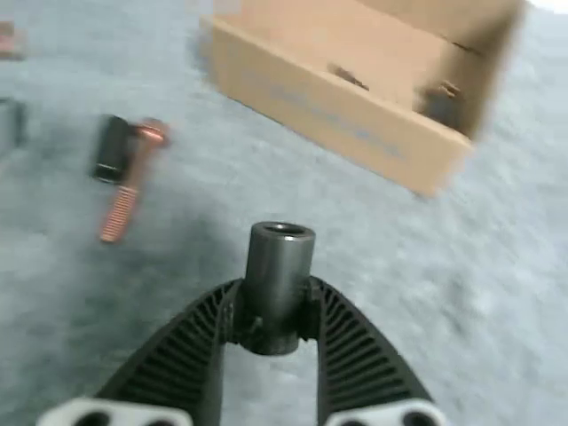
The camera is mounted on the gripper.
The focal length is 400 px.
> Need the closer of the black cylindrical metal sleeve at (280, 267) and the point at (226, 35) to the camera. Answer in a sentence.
The nearer to the camera, of the black cylindrical metal sleeve at (280, 267) and the point at (226, 35), is the black cylindrical metal sleeve at (280, 267).
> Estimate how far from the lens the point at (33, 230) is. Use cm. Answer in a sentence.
In camera coordinates, the point at (33, 230) has a depth of 19.8 cm.
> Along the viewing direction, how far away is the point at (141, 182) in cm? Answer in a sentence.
Seen from the camera, the point at (141, 182) lies at a depth of 21.7 cm.
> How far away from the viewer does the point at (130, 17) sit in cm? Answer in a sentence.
The z-distance from the camera to the point at (130, 17) is 28.1 cm.
